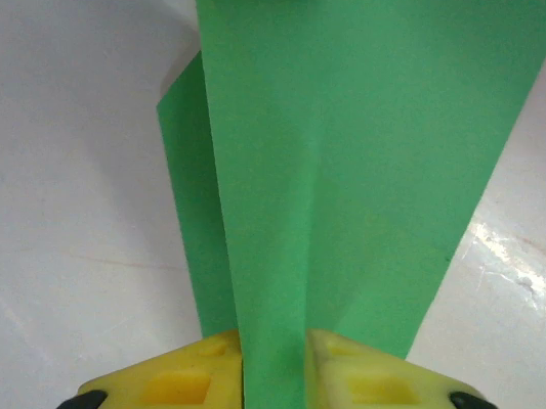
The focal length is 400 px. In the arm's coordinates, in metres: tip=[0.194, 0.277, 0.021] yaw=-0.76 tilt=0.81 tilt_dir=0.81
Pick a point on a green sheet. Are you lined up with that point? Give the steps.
Green sheet: pixel (369, 82)
Where the gripper would land, going straight down: (278, 349)
Offset right in the image ≈ 0.027 m
Offset up in the image ≈ 0.077 m
Image right, in the arm's axes = (cos(yaw), sin(yaw)) = (cos(-0.76), sin(-0.76)) = (0.725, -0.689)
Image up, in the arm's axes = (-sin(yaw), cos(yaw)) = (0.689, 0.725)
Move = offset right × image right + offset up × image up = 0.027 × (0.725, -0.689) + 0.077 × (0.689, 0.725) = (0.073, 0.037) m
Goal = tip + move = (0.194, 0.277) + (0.073, 0.037) = (0.267, 0.314) m
Distance to move = √(0.073² + 0.037²) = 0.082 m
Lined up (within 0.02 m)? 0.082 ≥ 0.02, so no
